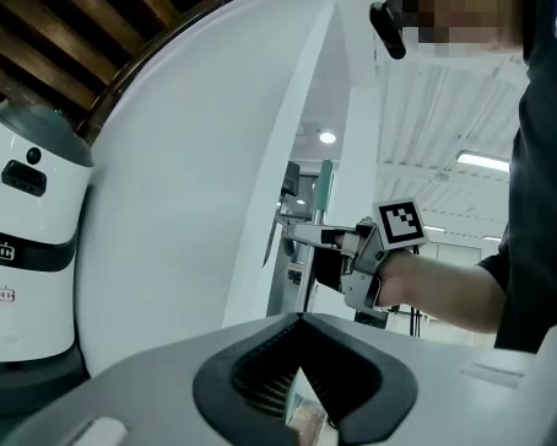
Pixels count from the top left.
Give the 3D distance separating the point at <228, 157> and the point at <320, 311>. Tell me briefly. approx 97.1 cm
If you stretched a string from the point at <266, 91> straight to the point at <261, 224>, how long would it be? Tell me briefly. Roughly 30.7 cm.
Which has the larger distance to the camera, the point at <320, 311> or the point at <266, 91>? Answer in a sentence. I think the point at <320, 311>.
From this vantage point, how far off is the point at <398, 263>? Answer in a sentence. The depth is 20.3 cm.
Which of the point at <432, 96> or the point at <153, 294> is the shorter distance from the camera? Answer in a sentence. That's the point at <153, 294>.
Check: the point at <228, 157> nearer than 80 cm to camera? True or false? True.
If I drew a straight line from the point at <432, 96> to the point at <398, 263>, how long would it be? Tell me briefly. About 214.4 cm, straight-line.
